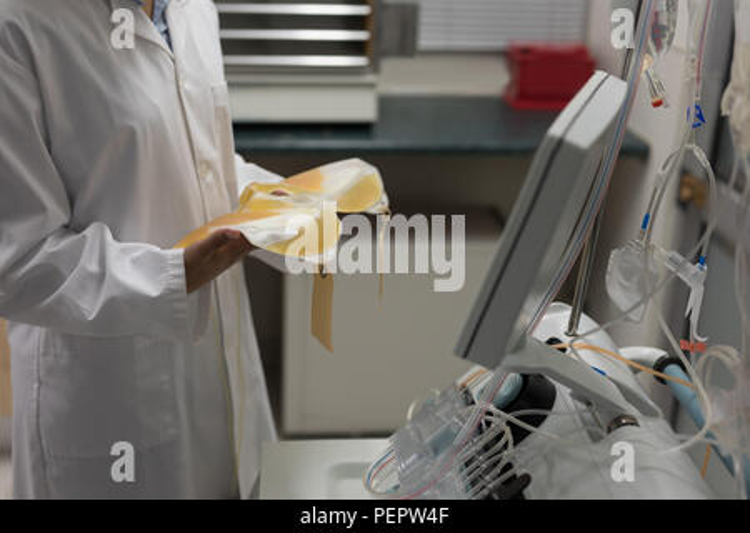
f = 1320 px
If you stretched a string from the red container at pixel (547, 75) straight to the plastic connector at pixel (692, 283), how long would it be?
(a) 2.68 m (b) 1.58 m
b
Measure the straight-line distance from the cable at pixel (625, 362) to the spot at pixel (189, 205).
(a) 0.65 m (b) 0.30 m
a
distance from camera to the spot at pixel (529, 227)?
(a) 2.02 m (b) 0.76 m (c) 1.24 m
c
Going by depth from the camera, is the red container the nearer one relative to the plastic connector at pixel (692, 283)?
(a) Yes (b) No
b
camera to the cable at pixel (625, 362) distance pls
(a) 3.42 m (b) 0.76 m (c) 1.61 m
c
